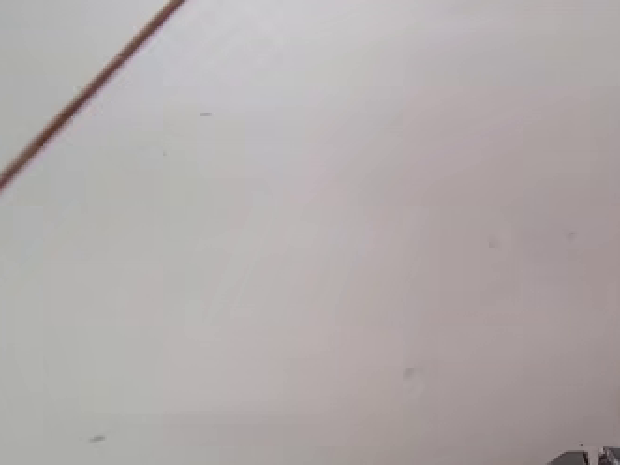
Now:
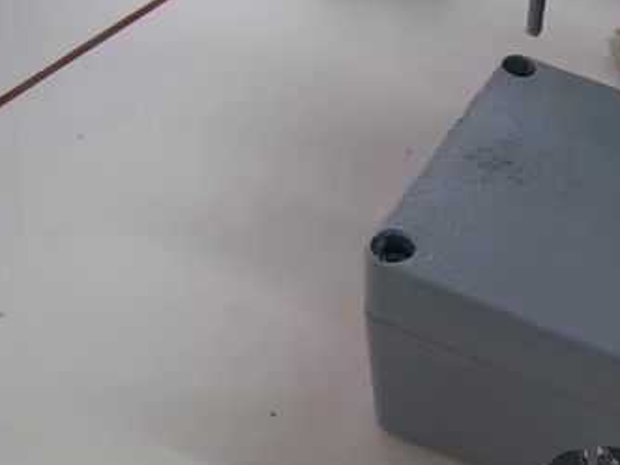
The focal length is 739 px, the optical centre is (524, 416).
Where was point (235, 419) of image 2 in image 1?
out of view
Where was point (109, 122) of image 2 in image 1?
[189, 131]
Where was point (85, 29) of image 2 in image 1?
[143, 10]
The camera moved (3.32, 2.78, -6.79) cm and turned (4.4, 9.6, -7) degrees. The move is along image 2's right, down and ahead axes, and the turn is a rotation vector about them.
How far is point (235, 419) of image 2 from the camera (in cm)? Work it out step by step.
Same point in image 1: out of view, so can't triangulate
Depth by eye: about 17.1 cm
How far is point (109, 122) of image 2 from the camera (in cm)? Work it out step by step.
Same point in image 1: (189, 131)
Lens distortion: too large to triangulate
Depth by eye: about 21.6 cm
